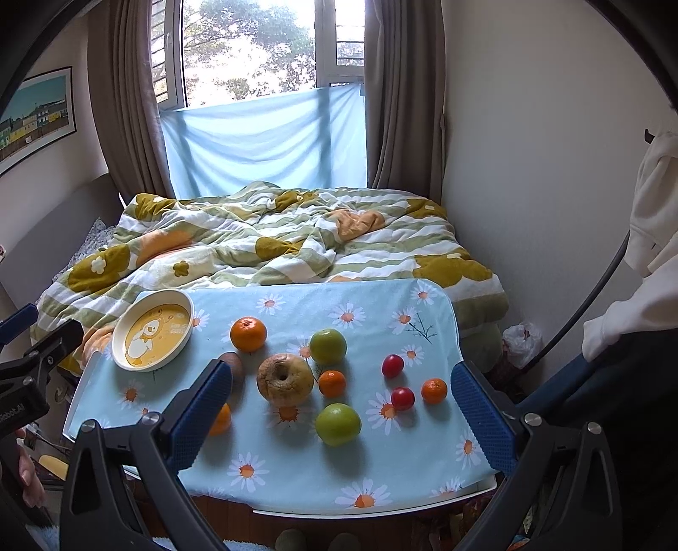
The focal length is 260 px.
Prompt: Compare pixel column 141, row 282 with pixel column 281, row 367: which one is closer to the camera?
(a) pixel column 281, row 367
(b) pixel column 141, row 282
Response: (a)

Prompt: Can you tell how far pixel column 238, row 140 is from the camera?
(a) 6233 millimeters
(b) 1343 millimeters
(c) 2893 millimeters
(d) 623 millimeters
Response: (b)

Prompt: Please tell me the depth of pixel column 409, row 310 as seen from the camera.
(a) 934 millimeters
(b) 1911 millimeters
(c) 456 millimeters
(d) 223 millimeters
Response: (c)

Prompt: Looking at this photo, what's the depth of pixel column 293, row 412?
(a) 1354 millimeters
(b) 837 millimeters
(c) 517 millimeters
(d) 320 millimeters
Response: (d)

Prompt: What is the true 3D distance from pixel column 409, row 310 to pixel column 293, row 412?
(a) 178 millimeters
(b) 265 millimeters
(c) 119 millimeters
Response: (b)

